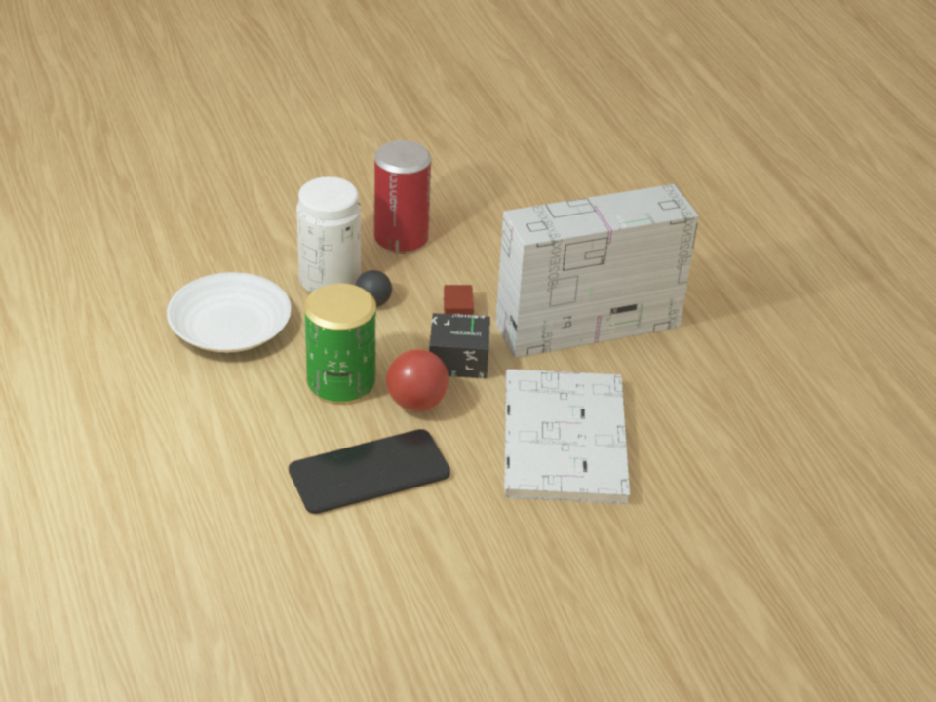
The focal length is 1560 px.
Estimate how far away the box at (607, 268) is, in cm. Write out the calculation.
Real span ≈ 21.4 cm
Endpoints: (498, 286), (691, 255)
Span in the image = √((691 - 498)² + (286 - 255)²) = 195 px
Distance from the camera = focal length · real span / span in the image = 1560 · 21.4 / 195 = 171.2 cm
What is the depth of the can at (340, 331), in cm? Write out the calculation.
Real span ≈ 12.5 cm
Endpoints: (340, 284), (340, 402)
Span in the image = 402 - 284 = 118 px
Distance from the camera = focal length · real span / span in the image = 1560 · 12.5 / 118 = 165.3 cm
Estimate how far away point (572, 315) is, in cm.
171.4
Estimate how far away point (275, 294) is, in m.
1.762
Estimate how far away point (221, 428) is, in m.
1.622
